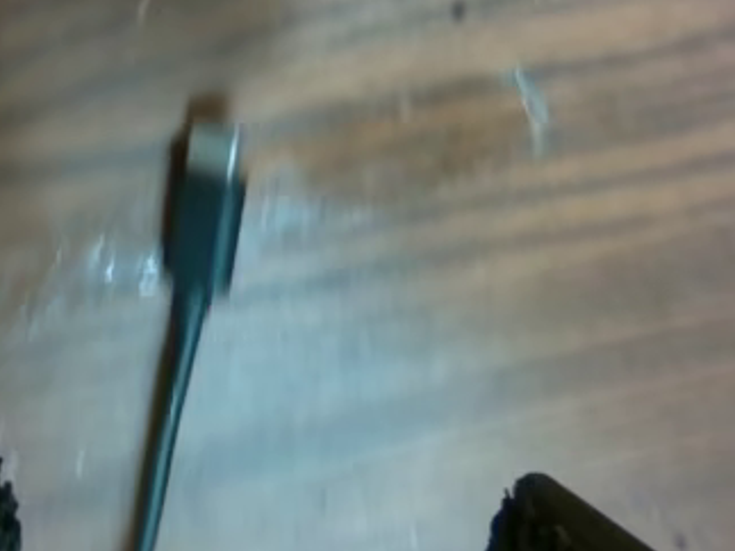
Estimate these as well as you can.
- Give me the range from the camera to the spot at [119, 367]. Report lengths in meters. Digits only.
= 0.130
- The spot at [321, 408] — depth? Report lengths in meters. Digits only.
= 0.148
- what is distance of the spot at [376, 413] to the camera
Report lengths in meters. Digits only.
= 0.153
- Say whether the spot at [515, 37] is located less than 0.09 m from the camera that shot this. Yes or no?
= no
